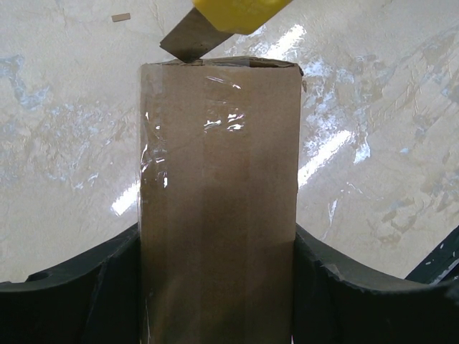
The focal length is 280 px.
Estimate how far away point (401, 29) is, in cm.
29.1
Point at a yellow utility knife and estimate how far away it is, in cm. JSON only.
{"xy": [214, 21], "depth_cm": 7.7}
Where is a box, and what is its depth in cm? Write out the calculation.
Location: (220, 125)
Endpoints: (140, 199), (295, 201)
Size in the image = √((295 − 140)² + (201 − 199)²) = 155 px
Actual size ≈ 5.8 cm
Depth = focal length × actual size / size in the image = 280 × 5.8 / 155 = 10.5 cm
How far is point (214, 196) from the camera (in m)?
0.10
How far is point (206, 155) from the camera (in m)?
0.10
